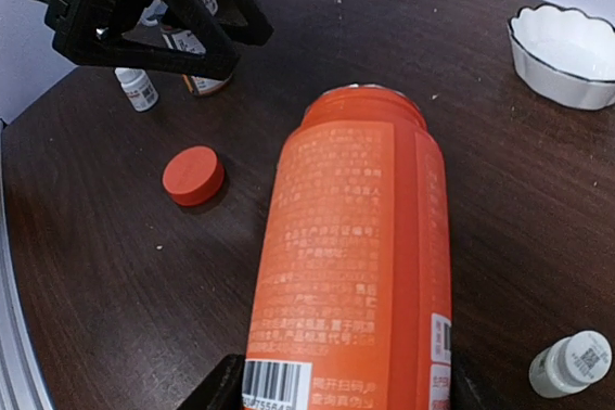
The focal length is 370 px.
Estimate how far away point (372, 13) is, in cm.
44.3
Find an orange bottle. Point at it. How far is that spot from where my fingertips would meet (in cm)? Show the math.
Where the fingertips would meet: pixel (344, 372), depth ≈ 9.2 cm
Orange bottle: pixel (348, 357), depth ≈ 6.4 cm
Ahead = object depth − fingertip depth = 6.4 − 9.2 = -2.8 cm
Right of the fingertips ≈ 0.0 cm
Down from the fingertips ≈ -2.0 cm
Total distance = √(ahead² + right² + down²) = √((-2.8)² + 0.0² + (-2.0)²) = 3.4 cm
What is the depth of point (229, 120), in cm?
34.7
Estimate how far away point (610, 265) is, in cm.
19.4
